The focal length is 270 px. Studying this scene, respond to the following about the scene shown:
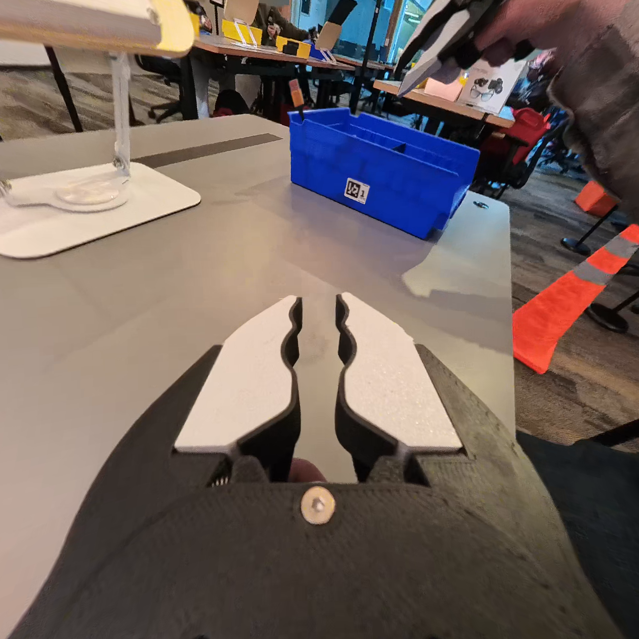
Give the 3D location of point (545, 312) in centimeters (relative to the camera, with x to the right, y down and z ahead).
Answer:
(100.9, -3.0, 119.5)

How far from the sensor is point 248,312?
261 mm

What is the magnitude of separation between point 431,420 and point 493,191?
394.7 cm

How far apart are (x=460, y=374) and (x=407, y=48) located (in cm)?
43.1

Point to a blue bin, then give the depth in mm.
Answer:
(380, 179), 408 mm

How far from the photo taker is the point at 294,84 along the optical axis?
0.38 meters

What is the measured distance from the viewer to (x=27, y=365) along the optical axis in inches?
7.48

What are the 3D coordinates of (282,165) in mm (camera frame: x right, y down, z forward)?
(-76, -314, 548)

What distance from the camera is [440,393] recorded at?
2.96 inches

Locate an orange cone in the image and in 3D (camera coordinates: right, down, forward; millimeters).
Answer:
(570, 301), at (1048, -77, 1119)

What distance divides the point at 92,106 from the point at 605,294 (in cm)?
484.7

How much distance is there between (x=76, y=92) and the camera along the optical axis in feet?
9.58

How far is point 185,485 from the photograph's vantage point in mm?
56

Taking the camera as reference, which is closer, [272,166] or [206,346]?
[206,346]

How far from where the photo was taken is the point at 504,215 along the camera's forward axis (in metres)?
0.58

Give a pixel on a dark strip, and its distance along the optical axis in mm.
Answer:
(207, 148), 537 mm

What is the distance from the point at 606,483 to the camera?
0.24 m

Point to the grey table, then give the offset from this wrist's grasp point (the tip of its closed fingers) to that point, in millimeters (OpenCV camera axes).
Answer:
(173, 311), offset (-135, 3, 103)

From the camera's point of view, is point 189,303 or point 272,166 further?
point 272,166

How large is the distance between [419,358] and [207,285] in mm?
245

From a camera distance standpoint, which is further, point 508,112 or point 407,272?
point 508,112
